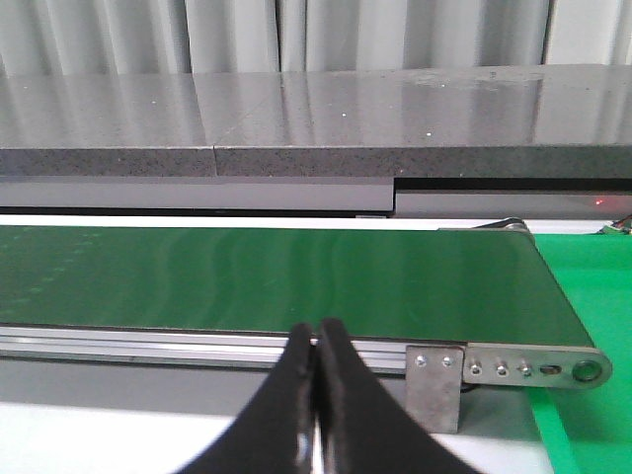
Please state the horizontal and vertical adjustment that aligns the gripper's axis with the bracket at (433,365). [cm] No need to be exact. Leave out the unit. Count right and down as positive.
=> (7, 11)
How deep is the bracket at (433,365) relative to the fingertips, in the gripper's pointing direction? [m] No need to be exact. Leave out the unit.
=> 0.14
